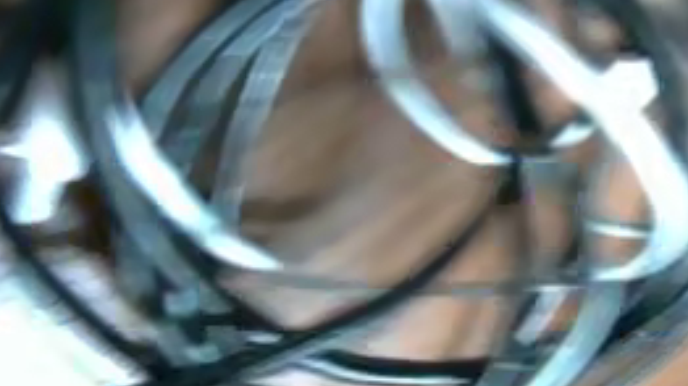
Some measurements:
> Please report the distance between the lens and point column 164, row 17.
15.1 centimeters
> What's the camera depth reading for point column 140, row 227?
15.6 centimeters
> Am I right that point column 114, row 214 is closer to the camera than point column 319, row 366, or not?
yes
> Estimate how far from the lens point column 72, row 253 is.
15.2 centimeters
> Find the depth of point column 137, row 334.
16.2 centimeters
